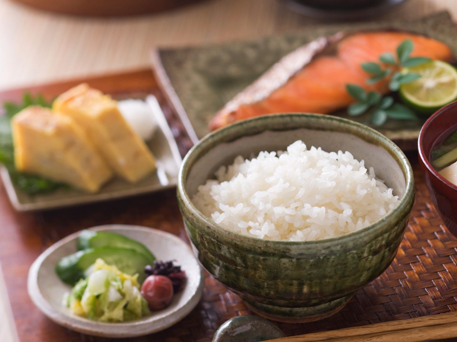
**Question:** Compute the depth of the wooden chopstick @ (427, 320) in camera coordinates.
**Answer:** 51 cm

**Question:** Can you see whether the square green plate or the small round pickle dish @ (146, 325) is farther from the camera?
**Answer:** the square green plate

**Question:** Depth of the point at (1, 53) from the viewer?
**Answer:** 87 cm

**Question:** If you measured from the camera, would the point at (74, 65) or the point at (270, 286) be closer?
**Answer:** the point at (270, 286)

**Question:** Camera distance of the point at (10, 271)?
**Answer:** 59 cm

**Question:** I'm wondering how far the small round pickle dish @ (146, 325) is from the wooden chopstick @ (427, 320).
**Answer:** 14 cm

